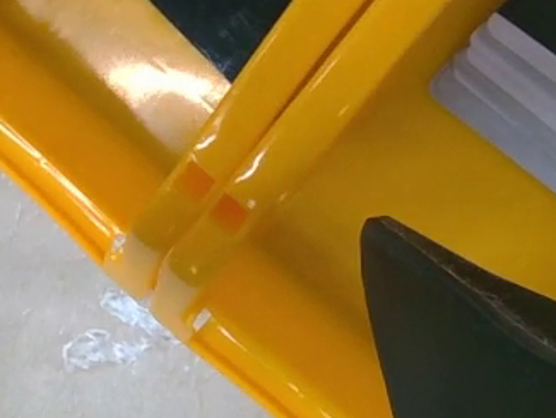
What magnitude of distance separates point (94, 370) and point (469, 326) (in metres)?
0.182

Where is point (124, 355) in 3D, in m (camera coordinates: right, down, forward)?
(-0.053, 0.050, 0.254)

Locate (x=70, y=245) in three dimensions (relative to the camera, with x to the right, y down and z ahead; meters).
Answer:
(-0.071, 0.013, 0.249)

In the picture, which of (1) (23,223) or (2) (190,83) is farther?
(1) (23,223)

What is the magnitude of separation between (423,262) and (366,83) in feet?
0.122

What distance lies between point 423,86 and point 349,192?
0.037 metres

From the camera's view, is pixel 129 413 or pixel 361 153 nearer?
pixel 361 153

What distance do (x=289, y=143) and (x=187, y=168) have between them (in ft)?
0.073

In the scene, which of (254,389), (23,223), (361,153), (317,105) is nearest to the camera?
(317,105)

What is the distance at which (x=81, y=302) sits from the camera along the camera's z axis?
0.829 feet

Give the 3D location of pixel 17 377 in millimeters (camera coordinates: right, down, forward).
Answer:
(-95, 62, 265)

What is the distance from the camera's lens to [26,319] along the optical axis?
10.20 inches

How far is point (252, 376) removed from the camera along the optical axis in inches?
7.80

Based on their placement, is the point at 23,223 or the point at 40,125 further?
the point at 23,223

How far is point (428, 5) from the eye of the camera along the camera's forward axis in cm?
13.5

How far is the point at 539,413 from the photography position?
3.46 inches

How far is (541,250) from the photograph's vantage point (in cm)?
21.8

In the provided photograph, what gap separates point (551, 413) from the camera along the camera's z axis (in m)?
0.086

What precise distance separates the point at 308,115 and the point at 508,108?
3.25 inches

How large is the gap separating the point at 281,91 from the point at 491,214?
0.097 metres

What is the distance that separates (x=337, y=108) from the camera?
0.470 ft

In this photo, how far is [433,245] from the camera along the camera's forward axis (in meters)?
0.131

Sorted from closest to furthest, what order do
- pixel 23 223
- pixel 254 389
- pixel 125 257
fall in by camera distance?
pixel 125 257
pixel 254 389
pixel 23 223
